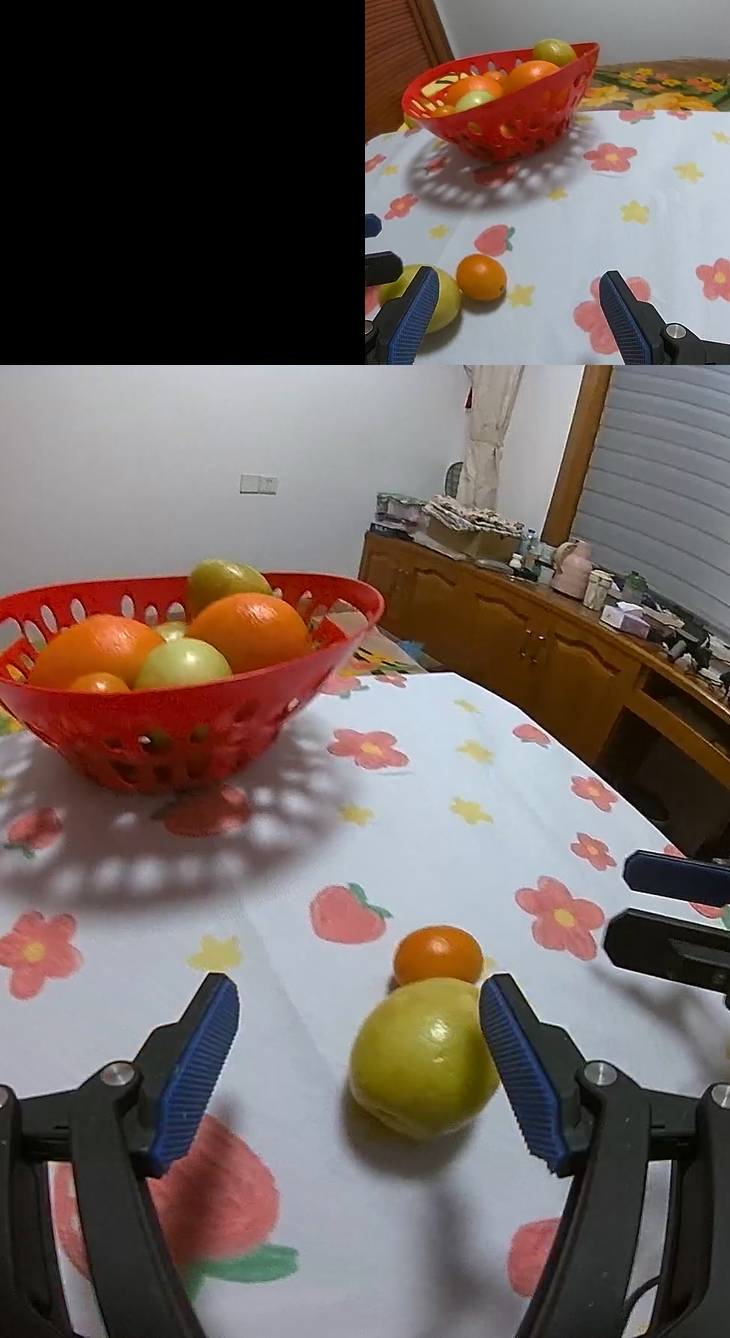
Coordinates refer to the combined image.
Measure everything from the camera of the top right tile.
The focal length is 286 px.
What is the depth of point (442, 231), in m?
0.261
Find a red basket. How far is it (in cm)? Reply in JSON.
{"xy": [507, 125], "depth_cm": 25.7}
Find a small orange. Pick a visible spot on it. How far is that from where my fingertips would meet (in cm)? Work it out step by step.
Where the fingertips would meet: at (521, 275), depth ≈ 12.9 cm
Small orange: at (480, 276), depth ≈ 17.7 cm
Ahead = object depth - fingertip depth = 17.7 - 12.9 = 4.8 cm
Right of the fingertips ≈ -2.6 cm
Down from the fingertips ≈ 1.5 cm
Distance = √(ahead² + right² + down²) = √(4.8² + (-2.6)² + 1.5²) = 5.7 cm
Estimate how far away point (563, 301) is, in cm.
17.6
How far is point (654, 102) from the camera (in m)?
0.909
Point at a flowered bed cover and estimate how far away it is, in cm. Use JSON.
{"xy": [688, 94], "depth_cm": 89.7}
